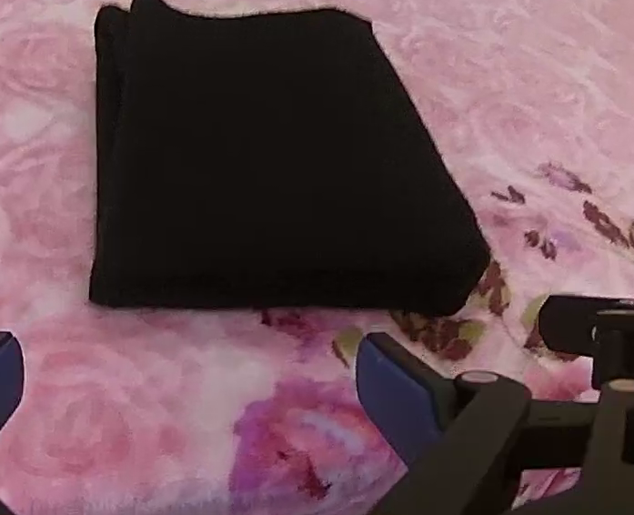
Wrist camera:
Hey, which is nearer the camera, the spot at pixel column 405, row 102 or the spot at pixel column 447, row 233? spot at pixel column 447, row 233
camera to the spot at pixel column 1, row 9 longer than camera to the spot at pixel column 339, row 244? yep
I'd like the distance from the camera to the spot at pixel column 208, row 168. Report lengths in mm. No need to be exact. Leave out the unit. 325
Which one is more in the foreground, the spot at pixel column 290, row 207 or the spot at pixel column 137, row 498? spot at pixel column 137, row 498
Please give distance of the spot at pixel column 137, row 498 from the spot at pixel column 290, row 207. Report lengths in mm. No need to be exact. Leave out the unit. 155
